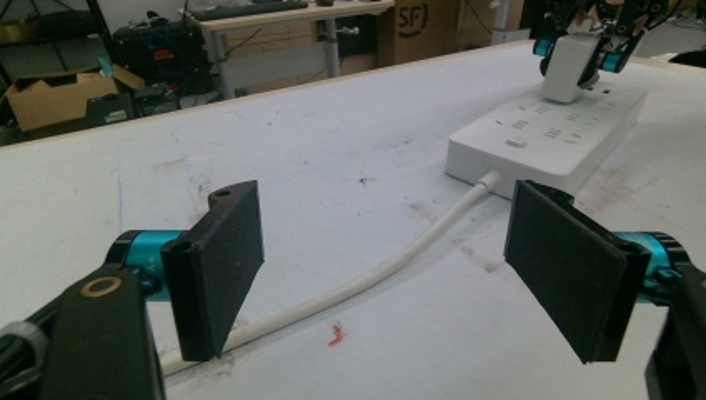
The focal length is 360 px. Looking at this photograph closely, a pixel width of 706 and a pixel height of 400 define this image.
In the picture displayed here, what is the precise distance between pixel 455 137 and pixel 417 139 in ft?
0.232

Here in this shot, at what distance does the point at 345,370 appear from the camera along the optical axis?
157 mm

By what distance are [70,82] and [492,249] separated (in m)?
2.563

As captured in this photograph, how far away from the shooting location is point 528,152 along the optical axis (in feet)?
0.809

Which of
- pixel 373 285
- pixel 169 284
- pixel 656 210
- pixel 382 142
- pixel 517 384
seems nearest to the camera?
pixel 169 284

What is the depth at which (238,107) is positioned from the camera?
1.426 ft

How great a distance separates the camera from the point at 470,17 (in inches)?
102.22

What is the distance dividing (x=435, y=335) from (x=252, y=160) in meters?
0.220

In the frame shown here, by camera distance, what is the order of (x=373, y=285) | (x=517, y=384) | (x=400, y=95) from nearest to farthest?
(x=517, y=384), (x=373, y=285), (x=400, y=95)

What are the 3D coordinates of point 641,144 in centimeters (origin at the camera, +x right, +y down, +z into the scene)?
(25.2, -4.9, 31.3)

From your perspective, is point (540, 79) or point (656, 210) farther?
point (540, 79)

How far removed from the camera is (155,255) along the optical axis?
0.252 ft

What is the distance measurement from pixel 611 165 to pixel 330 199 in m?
0.225

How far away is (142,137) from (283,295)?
11.08 inches

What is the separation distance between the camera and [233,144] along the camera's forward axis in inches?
13.71

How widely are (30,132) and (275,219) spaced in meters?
2.342

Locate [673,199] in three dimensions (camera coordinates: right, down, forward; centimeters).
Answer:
(21.9, 0.0, 24.5)

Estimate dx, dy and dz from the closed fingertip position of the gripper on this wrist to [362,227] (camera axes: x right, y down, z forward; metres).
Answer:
(-0.004, 0.011, 0.123)

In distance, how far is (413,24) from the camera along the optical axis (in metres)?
2.459

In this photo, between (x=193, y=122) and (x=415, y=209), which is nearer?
(x=415, y=209)

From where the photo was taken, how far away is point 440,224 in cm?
21.8

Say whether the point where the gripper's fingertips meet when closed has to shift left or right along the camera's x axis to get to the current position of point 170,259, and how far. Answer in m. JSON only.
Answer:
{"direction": "left", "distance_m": 0.045}

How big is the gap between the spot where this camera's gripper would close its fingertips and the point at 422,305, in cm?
8.8

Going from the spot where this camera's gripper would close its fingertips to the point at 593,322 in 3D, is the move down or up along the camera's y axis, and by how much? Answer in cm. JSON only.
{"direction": "down", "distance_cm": 1.8}

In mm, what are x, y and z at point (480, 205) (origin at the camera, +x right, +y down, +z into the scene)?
(88, 4, 250)

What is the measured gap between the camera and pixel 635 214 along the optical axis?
0.234 metres

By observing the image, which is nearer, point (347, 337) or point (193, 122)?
point (347, 337)
